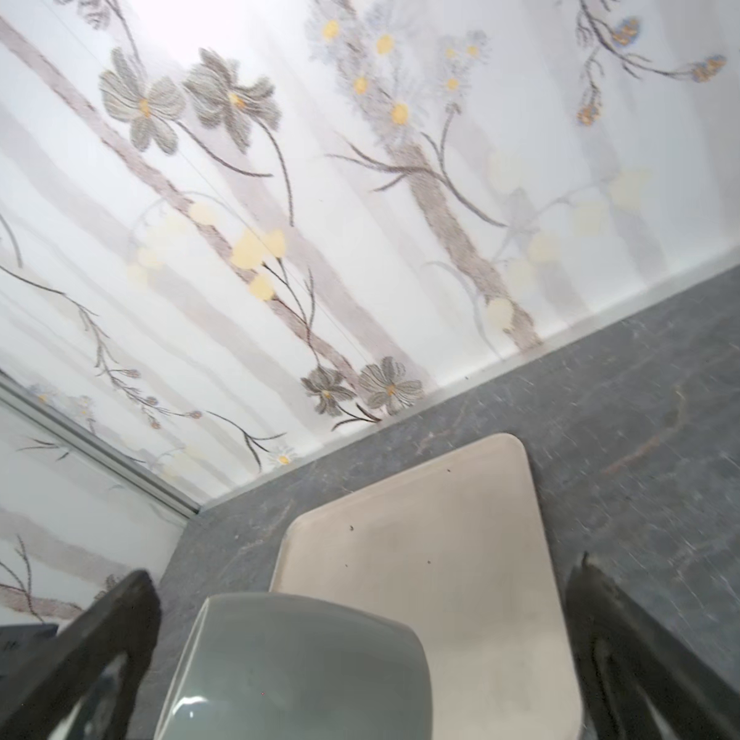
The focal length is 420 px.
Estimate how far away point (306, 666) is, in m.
0.173
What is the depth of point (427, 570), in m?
0.442
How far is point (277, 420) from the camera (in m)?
0.765
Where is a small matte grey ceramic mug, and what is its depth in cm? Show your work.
Pixel: (292, 666)
Edges: (179, 666), (427, 666)
Apparent span = 427 - 179 = 248 px
True span ≈ 10.6 cm
Distance = focal length * true span / apparent span = 420 * 10.6 / 248 = 18.0 cm
